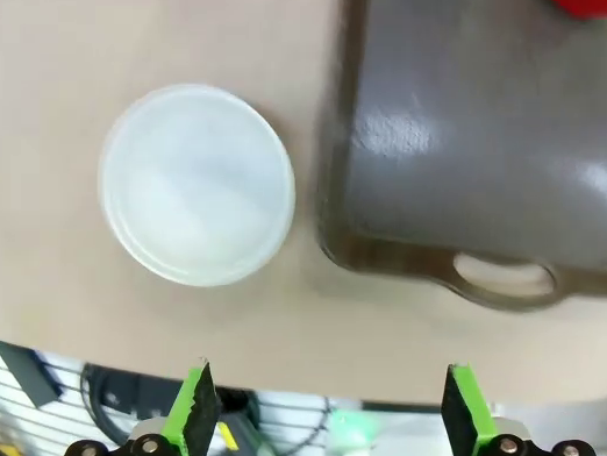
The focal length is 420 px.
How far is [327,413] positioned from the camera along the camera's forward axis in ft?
1.623

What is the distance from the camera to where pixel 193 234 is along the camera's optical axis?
277mm

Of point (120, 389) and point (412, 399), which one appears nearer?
point (412, 399)

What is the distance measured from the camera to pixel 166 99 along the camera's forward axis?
0.225m

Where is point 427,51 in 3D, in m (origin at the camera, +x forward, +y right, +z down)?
(0.254, 0.080, -0.117)

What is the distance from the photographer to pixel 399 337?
0.308 meters

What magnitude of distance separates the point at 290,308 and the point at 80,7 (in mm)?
269

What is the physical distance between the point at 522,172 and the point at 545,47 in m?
0.096

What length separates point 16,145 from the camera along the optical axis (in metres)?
0.267

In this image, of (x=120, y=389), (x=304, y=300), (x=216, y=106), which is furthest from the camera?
(x=120, y=389)

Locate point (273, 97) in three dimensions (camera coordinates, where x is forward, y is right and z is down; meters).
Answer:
(0.264, -0.020, -0.085)

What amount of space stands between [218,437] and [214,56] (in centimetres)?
46.3

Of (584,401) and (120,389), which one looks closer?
(584,401)

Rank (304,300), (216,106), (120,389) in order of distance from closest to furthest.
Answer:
1. (216,106)
2. (304,300)
3. (120,389)

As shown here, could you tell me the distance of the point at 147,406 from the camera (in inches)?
18.70

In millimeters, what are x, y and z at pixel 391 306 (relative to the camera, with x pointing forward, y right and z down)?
(301, 64, 57)

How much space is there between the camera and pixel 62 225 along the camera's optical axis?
0.284m

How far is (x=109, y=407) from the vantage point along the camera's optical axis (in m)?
0.477

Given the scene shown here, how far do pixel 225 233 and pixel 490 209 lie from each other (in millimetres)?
186

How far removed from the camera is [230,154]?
10.52 inches

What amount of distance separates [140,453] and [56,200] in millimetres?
252

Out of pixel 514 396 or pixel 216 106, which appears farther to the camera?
pixel 514 396

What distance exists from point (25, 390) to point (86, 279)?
0.327 metres
